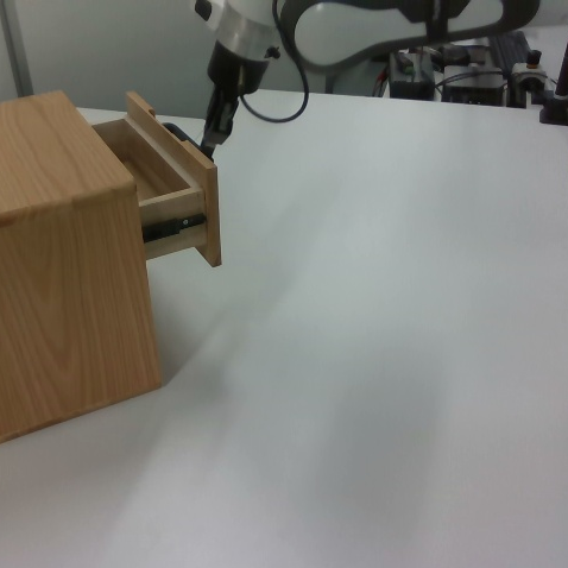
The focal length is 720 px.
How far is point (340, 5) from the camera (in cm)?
75.4
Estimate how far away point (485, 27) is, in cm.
74.6
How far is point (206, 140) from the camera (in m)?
1.04
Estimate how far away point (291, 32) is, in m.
0.79
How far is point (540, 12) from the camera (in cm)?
74.3
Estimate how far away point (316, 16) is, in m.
0.76
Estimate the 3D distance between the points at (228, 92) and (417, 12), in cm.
27.8
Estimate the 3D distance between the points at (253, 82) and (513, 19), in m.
0.32
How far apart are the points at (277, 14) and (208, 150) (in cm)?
23.5
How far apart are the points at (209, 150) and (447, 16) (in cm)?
39.7
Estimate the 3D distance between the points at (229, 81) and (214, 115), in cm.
7.8
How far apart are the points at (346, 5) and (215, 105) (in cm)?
27.1
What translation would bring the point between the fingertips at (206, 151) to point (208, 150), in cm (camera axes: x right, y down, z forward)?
0.3, 0.1, -1.7
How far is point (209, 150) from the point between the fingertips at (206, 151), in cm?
1.7
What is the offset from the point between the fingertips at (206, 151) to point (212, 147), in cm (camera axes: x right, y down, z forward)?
0.8, -0.1, -2.2
